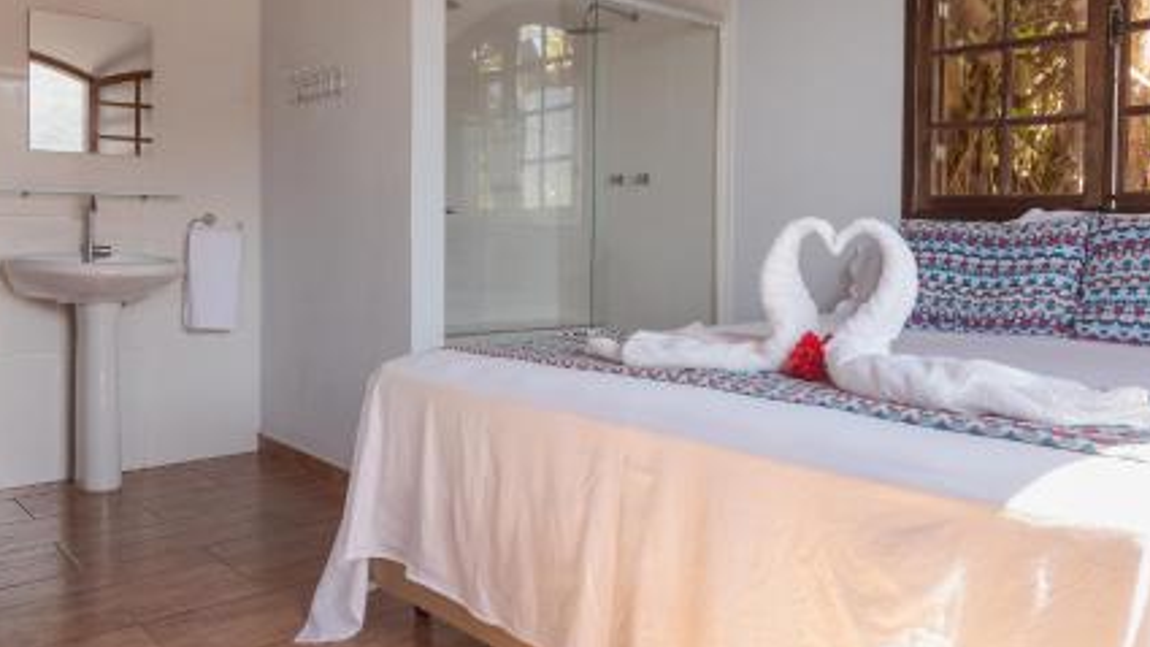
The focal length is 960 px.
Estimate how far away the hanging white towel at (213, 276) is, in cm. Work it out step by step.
Opposite edges: (215, 223), (210, 332)
Actual size ~ 40.4 cm
Apparent size = sqrt((215 - 210)**2 + (332 - 223)**2) = 109 px
Depth = focal length * actual size / apparent size = 960 * 40.4 / 109 = 355.8 cm
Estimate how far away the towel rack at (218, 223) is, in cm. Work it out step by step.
Opposite edges: (188, 222), (243, 223)
Actual size ~ 21.0 cm
Apparent size = sqrt((243 - 188)**2 + (223 - 222)**2) = 55 px
Depth = focal length * actual size / apparent size = 960 * 21.0 / 55 = 366.5 cm
